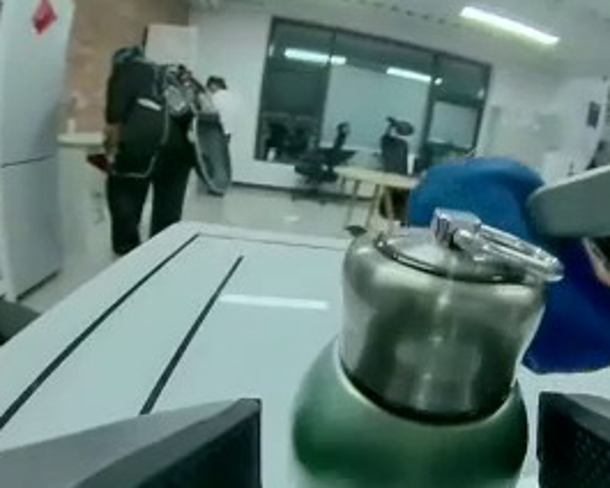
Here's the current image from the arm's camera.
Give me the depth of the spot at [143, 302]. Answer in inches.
Its depth is about 12.4 inches.
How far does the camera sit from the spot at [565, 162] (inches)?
Roughly 167.8 inches from the viewpoint.
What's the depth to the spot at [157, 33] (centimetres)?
It's about 344.7 centimetres away.
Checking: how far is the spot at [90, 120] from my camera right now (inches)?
112.7 inches, roughly.
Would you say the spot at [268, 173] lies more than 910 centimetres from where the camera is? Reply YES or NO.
NO
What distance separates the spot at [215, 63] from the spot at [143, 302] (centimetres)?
They're about 514.0 centimetres apart.
